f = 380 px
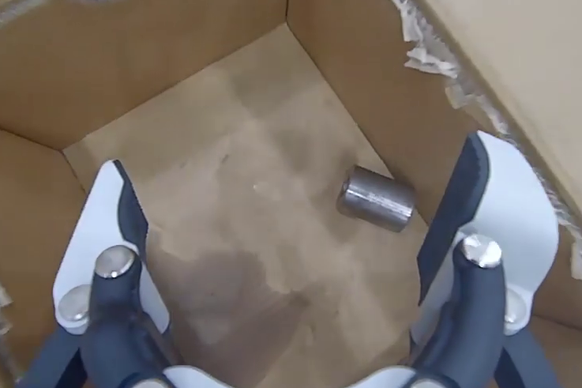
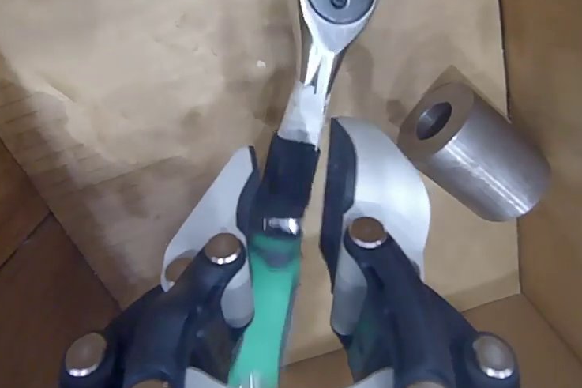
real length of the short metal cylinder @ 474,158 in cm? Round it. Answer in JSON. {"answer_cm": 6}
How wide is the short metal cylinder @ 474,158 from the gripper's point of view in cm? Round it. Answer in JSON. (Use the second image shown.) {"answer_cm": 4}
